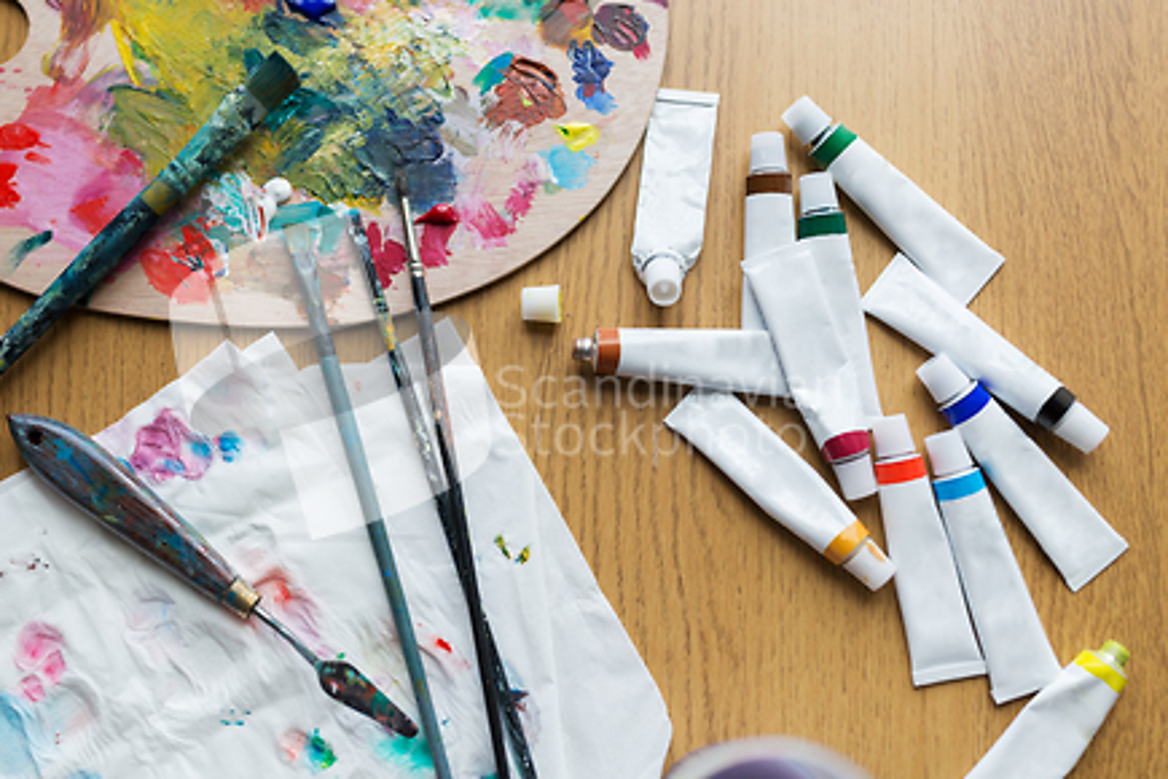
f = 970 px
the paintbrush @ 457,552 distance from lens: 38 cm
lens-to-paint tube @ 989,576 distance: 39 cm
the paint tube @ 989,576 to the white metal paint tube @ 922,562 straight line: 3 cm
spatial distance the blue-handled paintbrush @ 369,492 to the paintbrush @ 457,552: 4 cm
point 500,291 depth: 40 cm
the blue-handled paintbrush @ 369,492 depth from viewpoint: 38 cm
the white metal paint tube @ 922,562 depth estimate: 39 cm
